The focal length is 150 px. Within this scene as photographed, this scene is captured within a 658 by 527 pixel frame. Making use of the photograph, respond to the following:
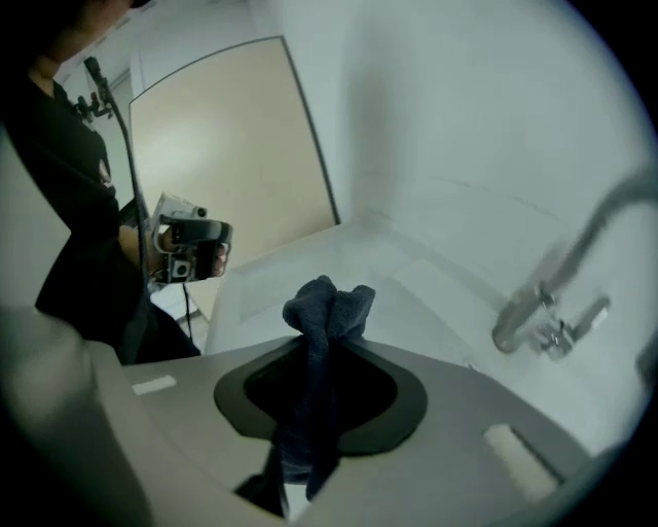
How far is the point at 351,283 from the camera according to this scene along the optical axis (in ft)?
1.068

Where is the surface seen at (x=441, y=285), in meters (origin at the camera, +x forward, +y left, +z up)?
(0.246, -0.212, -0.045)

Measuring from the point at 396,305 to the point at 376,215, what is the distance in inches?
11.51

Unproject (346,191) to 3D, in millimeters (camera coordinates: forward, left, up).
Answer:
(578, -81, 273)

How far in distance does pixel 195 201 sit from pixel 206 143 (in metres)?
0.277

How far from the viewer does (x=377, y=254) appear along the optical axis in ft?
1.201

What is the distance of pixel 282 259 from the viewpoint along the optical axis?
419 mm

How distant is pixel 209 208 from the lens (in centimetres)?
62.1

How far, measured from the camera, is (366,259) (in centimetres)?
36.3

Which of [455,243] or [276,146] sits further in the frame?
[276,146]

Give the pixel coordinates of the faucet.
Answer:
(540, 315)

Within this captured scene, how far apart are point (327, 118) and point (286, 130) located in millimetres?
238

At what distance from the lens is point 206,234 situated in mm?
176

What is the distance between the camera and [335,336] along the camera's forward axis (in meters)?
0.094

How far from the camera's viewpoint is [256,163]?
23.99 inches

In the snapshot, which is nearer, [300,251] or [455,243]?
[455,243]

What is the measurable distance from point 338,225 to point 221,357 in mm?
485

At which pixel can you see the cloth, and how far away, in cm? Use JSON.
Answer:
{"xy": [330, 308], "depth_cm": 10.4}

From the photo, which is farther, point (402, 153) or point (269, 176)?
point (269, 176)
